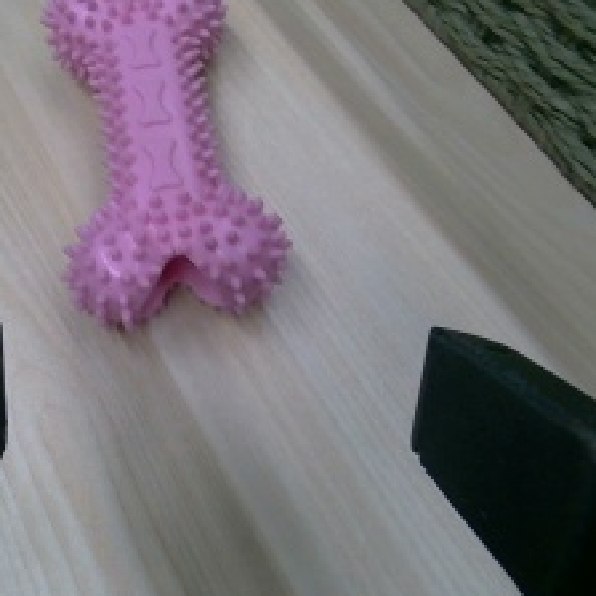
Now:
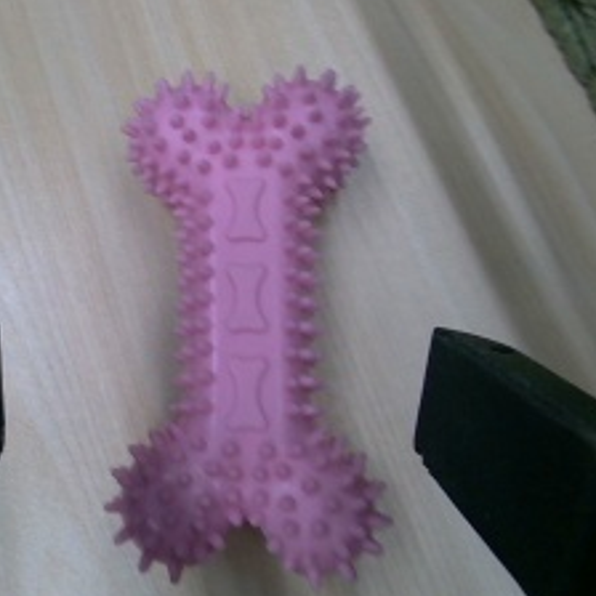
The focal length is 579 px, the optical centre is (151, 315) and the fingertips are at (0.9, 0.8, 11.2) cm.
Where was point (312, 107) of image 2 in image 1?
out of view
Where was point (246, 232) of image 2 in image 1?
[145, 61]
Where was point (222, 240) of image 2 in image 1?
[128, 70]
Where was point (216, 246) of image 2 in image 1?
[124, 74]
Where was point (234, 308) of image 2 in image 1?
[144, 110]
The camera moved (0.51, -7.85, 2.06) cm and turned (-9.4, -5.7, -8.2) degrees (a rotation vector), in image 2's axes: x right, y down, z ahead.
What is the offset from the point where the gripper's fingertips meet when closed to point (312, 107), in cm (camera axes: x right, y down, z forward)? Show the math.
Match in image 1: out of view, so can't triangulate
Depth by eye ≈ 13.2 cm
Right of the camera = (x − centre x) × depth ÷ focal length = (312 − 151) × 13.2 ÷ 579 = 3.7 cm
Down from the camera = (y − centre y) × depth ÷ focal length = (107 − 315) × 13.2 ÷ 579 = -4.7 cm
From the fingertips = (right, down, depth) − fingertips = (3.7, -4.7, 13.2) − (0.9, 0.8, 11.2) = (2.8, -5.5, 2.0) cm
Between the fingers? no
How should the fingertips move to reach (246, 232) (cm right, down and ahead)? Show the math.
Match in image 1: (145, 61)
Lens distortion: small
Corrected for the turn = (145, 61) rotated by (9.4, 5.7, 8.2) degrees = (252, -58)
Disparity in y = -58 − 232 = -290 px
Pixels from centre = -58 − 315 = -373 px
Depth = (focal length × move down − pixels from centre × move ahead) ÷ disparity = (579 × (-7.85) − (-373) × 2.06) ÷ (-290) = (-4545.15 − (-768.38)) ÷ (-290) = -3776.77 ÷ (-290) = 13.0 cm
Right of the camera = (x − centre x) × depth ÷ focal length = (246 − 151) × 13.0 ÷ 579 = 2.1 cm
Down from the camera = (y − centre y) × depth ÷ focal length = (232 − 315) × 13.0 ÷ 579 = -1.9 cm
From the fingertips = (right, down, depth) − fingertips = (2.1, -1.9, 13.0) − (0.9, 0.8, 11.2) = (1.2, -2.7, 1.8) cm
Between the fingers? no
